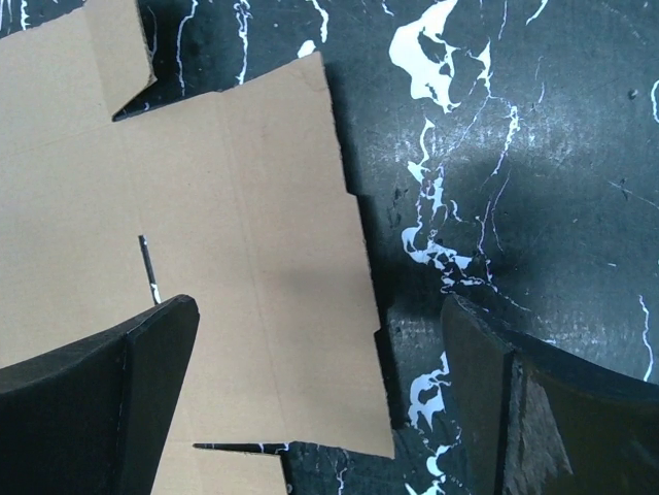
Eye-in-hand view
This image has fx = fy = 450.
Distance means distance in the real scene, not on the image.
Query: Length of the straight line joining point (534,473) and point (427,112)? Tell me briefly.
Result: Around 0.142m, point to point.
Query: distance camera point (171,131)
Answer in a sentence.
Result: It's about 0.225m away.
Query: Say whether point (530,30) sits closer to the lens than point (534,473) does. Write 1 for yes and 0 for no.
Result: 0
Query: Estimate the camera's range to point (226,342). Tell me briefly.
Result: Around 0.234m.
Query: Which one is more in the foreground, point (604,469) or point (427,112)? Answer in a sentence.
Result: It looks like point (604,469) is nearer.
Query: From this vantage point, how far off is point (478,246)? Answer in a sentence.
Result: Its depth is about 0.186m.
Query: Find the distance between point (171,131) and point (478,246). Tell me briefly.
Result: Best guess: 0.158m.
